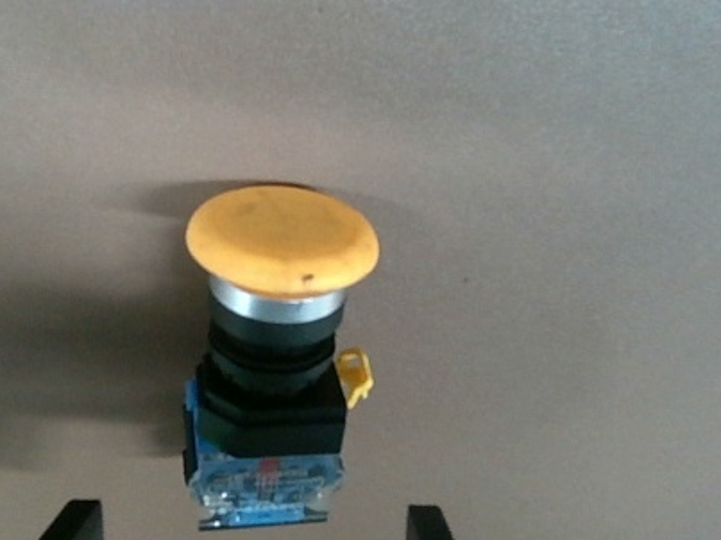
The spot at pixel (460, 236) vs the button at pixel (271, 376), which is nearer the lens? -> The button at pixel (271, 376)
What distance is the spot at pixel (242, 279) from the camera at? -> 4.9 in
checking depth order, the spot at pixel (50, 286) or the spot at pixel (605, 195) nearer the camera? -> The spot at pixel (50, 286)
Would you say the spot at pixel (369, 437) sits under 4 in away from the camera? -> No
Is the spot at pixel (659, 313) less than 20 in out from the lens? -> Yes
